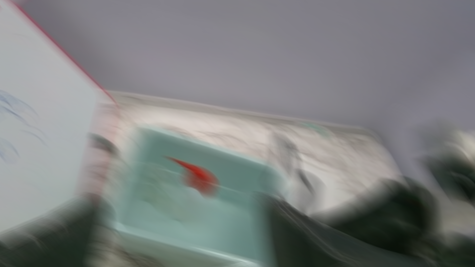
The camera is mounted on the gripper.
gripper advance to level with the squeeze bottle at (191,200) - 0.218 m
